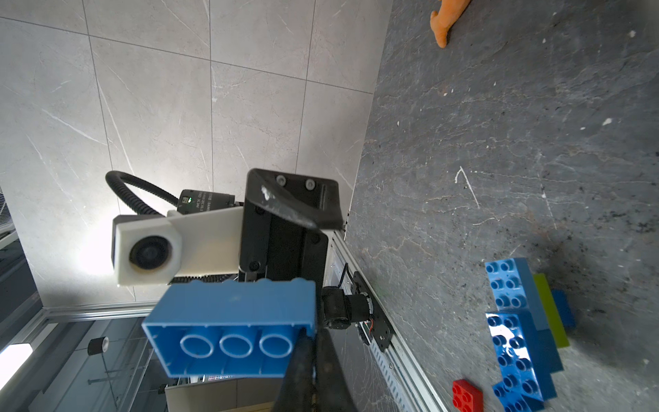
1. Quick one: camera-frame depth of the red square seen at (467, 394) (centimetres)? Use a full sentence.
Seen from the camera, the red square seen at (467, 394) lies at a depth of 32.0 centimetres.
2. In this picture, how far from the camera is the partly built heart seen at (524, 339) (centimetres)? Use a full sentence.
The partly built heart seen at (524, 339) lies at roughly 20.7 centimetres from the camera.
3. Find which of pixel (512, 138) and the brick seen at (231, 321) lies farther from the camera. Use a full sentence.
Checking pixel (512, 138) against the brick seen at (231, 321), the farther from the camera turns out to be pixel (512, 138).
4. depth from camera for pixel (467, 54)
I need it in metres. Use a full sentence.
Pixel (467, 54) sits 0.357 metres from the camera.
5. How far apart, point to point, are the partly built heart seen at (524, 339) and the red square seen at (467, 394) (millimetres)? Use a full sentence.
The 3D distance between the partly built heart seen at (524, 339) and the red square seen at (467, 394) comes to 176 millimetres.
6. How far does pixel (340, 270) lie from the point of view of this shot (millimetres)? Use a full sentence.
From the viewpoint of this photo, pixel (340, 270) is 811 millimetres away.
